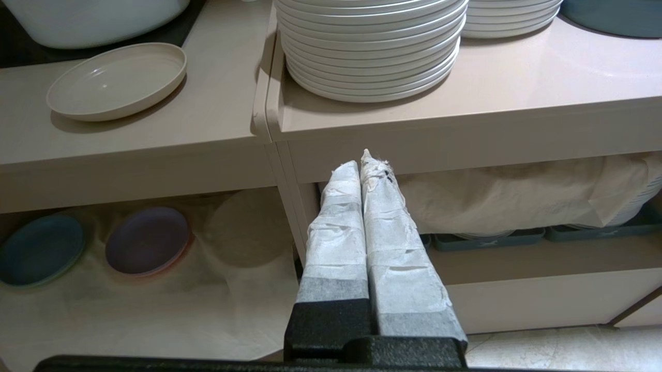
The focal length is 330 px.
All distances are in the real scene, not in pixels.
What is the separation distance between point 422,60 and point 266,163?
0.232 metres

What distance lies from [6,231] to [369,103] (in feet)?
3.358

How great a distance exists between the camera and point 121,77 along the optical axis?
20.67 inches

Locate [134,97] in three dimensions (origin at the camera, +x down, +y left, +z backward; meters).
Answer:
(-0.132, 0.290, -0.477)

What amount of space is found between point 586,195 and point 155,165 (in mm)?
800

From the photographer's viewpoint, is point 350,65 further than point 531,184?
No

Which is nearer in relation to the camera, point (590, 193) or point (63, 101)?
point (63, 101)

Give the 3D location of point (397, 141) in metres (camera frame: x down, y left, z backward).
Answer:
(-0.058, -0.079, -0.420)

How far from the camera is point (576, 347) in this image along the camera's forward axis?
3.350ft

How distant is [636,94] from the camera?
39.6 cm

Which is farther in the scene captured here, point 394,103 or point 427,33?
point 394,103

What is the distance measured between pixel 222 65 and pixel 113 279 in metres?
0.592

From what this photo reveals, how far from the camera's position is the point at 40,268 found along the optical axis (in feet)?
2.645

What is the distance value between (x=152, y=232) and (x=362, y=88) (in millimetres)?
705

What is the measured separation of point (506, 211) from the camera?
71.0 cm

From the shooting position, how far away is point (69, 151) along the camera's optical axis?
0.409m

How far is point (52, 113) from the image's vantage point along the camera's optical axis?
0.473 metres

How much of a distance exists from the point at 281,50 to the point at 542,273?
745mm

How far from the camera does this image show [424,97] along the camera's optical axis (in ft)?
1.393

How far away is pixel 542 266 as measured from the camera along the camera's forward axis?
0.778m

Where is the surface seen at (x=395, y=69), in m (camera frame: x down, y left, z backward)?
(-0.137, -0.071, -0.383)

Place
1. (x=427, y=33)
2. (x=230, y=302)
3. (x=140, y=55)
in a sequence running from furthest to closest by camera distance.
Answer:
(x=230, y=302) → (x=140, y=55) → (x=427, y=33)

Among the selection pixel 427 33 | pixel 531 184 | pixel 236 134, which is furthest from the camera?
pixel 531 184
